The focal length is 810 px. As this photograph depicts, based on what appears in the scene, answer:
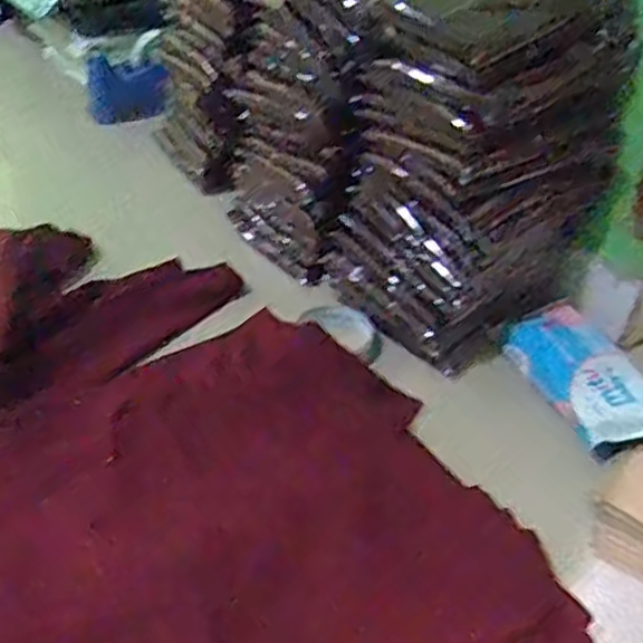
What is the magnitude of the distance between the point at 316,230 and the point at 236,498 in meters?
0.329

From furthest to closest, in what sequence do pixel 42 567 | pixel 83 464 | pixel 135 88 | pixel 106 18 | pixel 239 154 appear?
1. pixel 106 18
2. pixel 135 88
3. pixel 239 154
4. pixel 83 464
5. pixel 42 567

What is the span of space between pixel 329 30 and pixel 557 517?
52.2 cm

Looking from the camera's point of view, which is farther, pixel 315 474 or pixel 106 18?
pixel 106 18

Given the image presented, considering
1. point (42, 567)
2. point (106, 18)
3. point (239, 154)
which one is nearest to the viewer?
point (42, 567)

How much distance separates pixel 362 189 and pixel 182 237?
0.253 metres

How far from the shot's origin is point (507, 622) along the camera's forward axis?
24.22 inches

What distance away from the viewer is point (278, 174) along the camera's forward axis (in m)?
0.936

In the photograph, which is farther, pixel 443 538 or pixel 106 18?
pixel 106 18

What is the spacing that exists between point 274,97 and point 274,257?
0.183 m

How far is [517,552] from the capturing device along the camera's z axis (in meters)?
0.651

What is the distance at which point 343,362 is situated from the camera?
2.553ft

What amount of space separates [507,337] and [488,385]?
0.052 metres

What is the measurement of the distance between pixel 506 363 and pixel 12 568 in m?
0.489

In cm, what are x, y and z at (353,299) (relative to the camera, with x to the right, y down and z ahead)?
(3.4, -2.4, 87.7)

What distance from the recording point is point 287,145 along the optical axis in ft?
3.006

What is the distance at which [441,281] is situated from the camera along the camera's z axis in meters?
0.791

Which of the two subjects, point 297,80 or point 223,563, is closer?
point 223,563

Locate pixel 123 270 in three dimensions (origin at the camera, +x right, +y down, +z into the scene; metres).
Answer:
(-0.237, -0.061, 0.963)

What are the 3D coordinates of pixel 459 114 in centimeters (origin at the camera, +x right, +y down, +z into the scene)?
(12.1, -18.2, 70.9)

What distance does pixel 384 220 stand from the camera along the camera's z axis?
820mm

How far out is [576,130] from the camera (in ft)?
2.657

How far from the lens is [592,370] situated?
79.8 cm
